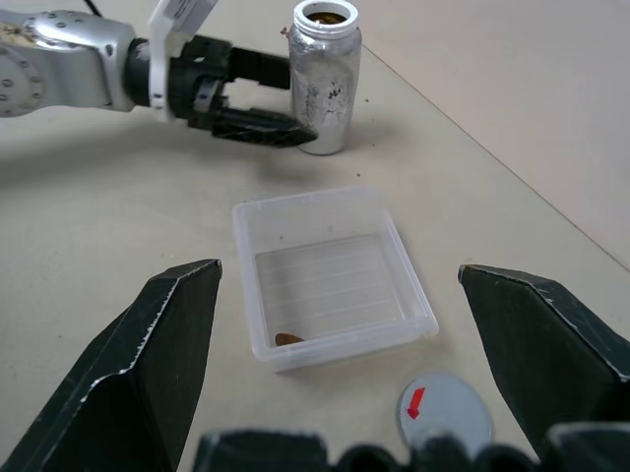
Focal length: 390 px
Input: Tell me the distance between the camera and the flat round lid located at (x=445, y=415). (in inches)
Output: About 8 inches
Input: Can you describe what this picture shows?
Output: A robot arm's gripper is next to an open silvery bottle on a pale table, with a clear plastic container and a round grey lid nearby.
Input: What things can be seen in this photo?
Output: A robot arm, a silvery bottle, a clear plastic container, a round grey lid and dark gripper fingers
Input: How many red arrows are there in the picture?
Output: One
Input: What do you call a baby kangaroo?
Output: A joey
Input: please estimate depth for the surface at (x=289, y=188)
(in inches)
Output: About 13 inches
